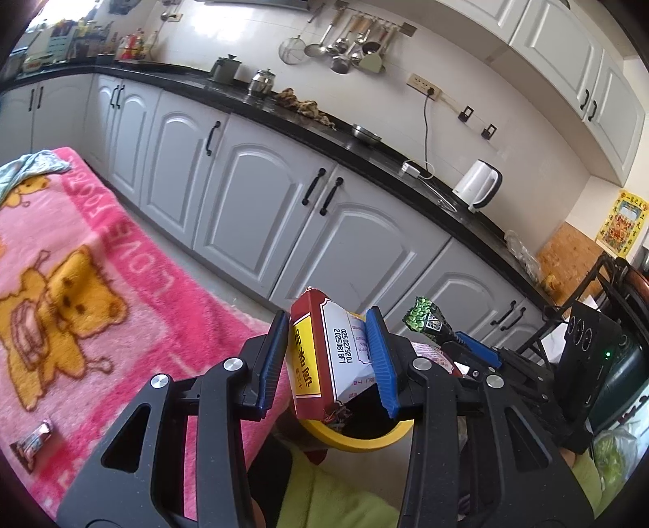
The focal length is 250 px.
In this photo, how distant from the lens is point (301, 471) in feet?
0.727

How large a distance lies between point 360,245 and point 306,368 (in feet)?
2.213

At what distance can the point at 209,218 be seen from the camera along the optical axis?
0.871 metres

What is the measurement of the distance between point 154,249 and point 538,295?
41.97 inches

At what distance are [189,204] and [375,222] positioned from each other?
70.6 cm

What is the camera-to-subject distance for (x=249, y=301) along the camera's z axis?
103.8cm

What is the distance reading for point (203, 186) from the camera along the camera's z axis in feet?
2.666

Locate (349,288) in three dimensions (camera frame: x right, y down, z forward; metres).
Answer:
(0.084, 0.102, 0.840)

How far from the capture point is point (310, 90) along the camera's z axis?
1.052 meters

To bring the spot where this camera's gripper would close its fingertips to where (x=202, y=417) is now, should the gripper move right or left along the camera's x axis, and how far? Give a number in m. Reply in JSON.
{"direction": "left", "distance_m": 0.034}

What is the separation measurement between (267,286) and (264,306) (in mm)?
151

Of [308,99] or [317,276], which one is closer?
[317,276]

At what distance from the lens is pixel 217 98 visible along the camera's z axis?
2.088 feet

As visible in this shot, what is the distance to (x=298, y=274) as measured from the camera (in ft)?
2.862

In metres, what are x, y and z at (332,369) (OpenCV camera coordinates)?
(0.003, 0.046, 0.096)

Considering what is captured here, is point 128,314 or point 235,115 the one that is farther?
point 235,115

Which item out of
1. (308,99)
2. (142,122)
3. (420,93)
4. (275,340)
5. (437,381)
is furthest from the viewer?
(308,99)

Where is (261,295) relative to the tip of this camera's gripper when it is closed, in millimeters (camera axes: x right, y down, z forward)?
(-250, 113, 838)

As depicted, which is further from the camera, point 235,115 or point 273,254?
point 273,254

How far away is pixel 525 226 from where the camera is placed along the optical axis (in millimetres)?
1038

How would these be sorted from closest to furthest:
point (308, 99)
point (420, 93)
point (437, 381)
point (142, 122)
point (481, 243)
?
1. point (437, 381)
2. point (481, 243)
3. point (142, 122)
4. point (420, 93)
5. point (308, 99)

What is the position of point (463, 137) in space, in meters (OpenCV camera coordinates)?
(0.670, -0.578, 0.966)

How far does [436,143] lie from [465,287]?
71.3 cm

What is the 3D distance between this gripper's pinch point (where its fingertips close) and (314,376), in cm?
3.8

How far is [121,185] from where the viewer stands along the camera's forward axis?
0.946 m

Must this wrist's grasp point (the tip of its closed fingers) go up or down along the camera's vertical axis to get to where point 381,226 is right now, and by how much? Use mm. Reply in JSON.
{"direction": "up", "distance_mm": 126}

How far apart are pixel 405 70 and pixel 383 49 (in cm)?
14.9
